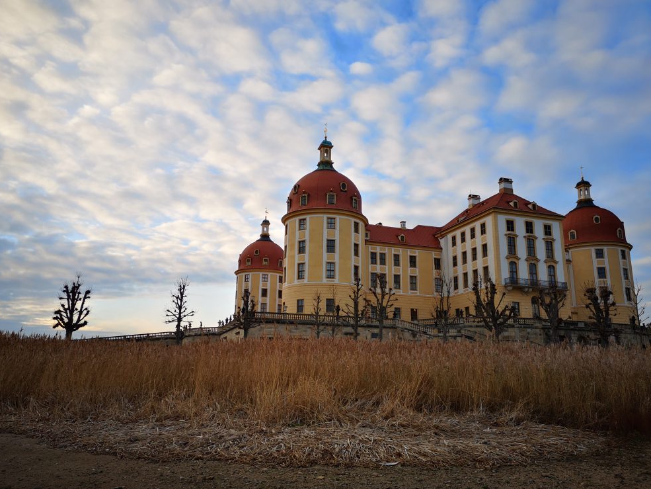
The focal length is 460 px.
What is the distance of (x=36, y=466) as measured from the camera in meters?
4.83

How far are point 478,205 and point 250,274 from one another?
111 ft

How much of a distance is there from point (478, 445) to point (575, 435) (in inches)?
71.6

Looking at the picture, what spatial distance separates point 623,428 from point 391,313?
44.7m

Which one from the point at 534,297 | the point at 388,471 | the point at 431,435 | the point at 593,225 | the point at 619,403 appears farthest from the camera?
the point at 593,225

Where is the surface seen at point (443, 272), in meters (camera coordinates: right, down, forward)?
(14.16, 3.32, 54.63)

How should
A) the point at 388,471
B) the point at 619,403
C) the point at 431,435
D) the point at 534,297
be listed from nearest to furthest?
the point at 388,471 < the point at 431,435 < the point at 619,403 < the point at 534,297

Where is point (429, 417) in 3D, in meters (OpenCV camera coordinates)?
(1.49, 2.47, 6.53)

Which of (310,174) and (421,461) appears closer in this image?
(421,461)

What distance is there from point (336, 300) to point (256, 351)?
119ft

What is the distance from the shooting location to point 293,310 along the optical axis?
4547 centimetres

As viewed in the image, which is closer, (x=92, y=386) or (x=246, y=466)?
(x=246, y=466)

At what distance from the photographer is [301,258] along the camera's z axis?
4705cm

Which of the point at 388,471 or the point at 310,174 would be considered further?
the point at 310,174

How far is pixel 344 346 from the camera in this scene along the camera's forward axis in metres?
10.0

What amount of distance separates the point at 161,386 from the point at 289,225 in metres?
41.5

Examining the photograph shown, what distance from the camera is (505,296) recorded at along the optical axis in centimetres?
4511

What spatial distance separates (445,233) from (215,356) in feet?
164

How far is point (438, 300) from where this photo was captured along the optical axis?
174 feet

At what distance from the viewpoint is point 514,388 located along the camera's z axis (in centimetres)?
757

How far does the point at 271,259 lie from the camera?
6819 cm

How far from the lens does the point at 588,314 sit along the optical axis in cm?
5366

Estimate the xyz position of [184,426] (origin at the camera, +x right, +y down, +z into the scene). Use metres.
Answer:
(-1.87, 2.41, 6.08)
